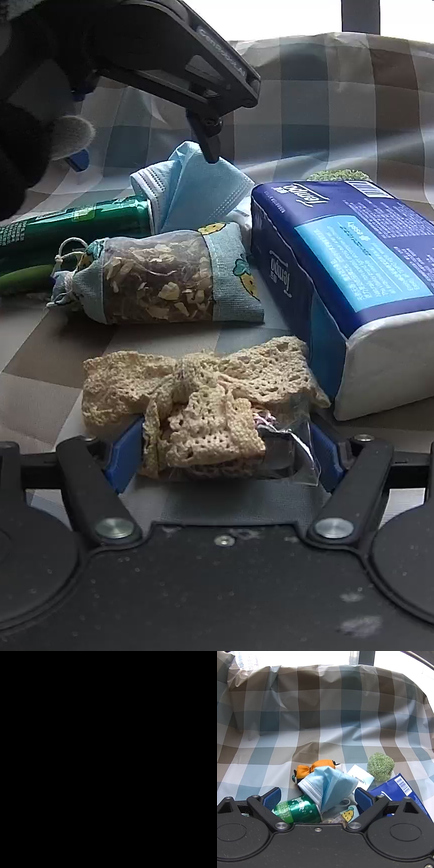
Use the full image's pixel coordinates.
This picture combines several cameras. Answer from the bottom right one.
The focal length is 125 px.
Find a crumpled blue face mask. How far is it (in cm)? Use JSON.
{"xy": [331, 783], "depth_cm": 17.9}
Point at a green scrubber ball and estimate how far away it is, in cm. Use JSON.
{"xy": [381, 769], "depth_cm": 22.5}
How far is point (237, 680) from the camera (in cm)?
25.7
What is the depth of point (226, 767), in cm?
28.0
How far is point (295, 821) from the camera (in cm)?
15.9
